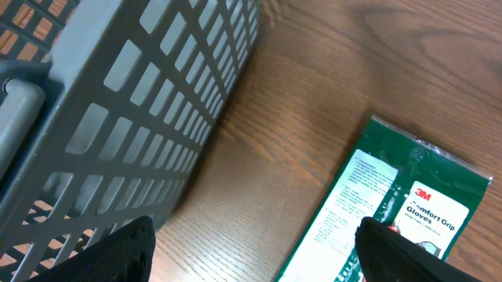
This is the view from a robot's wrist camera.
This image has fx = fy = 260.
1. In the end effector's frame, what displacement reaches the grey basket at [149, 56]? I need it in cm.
Left by 6.3cm, up by 5.1cm, forward by 9.1cm.
